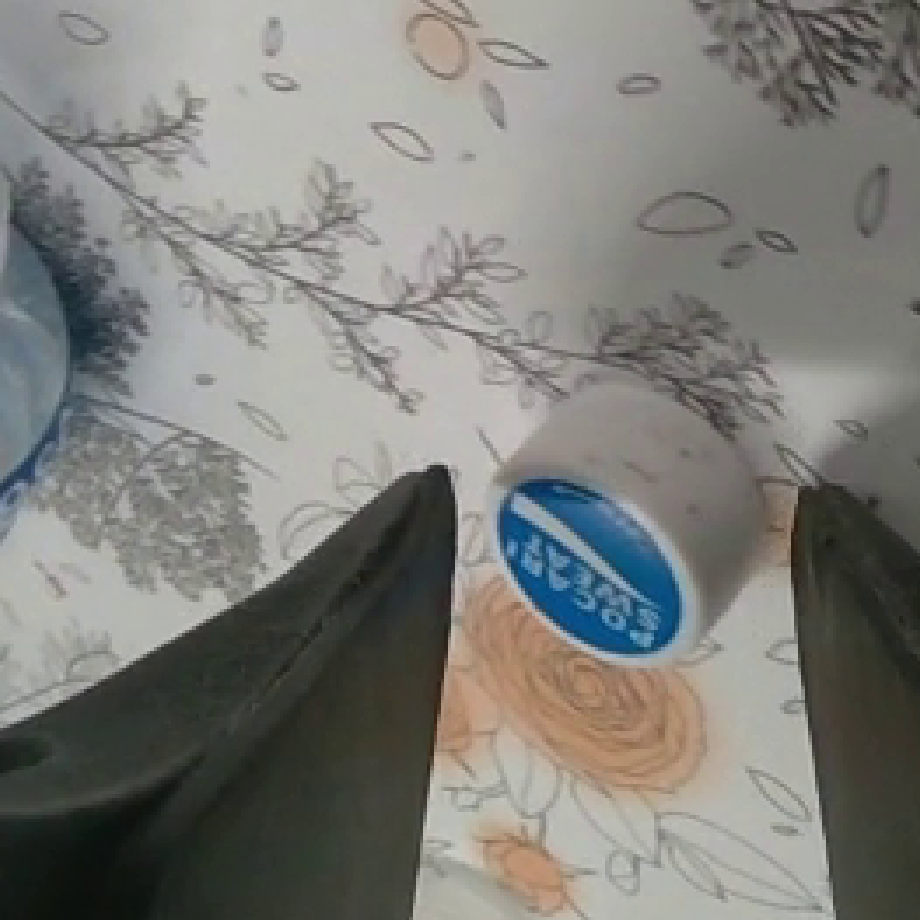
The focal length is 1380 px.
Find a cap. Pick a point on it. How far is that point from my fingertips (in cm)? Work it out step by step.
Where the fingertips would meet: pixel (620, 507), depth: about 14.9 cm
Cap: pixel (613, 529), depth: about 14.6 cm
Forward = object depth - fingertip depth = 14.6 - 14.9 = -0.3 cm
Right of the fingertips: about -0.1 cm
Down from the fingertips: about 0.2 cm
Straight-line distance = sqrt(forward^2 + right^2 + down^2) = sqrt((-0.3)^2 + (-0.1)^2 + 0.2^2) = 0.4 cm
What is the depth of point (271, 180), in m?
0.170
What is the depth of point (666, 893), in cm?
20.8
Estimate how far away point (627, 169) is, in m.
0.140
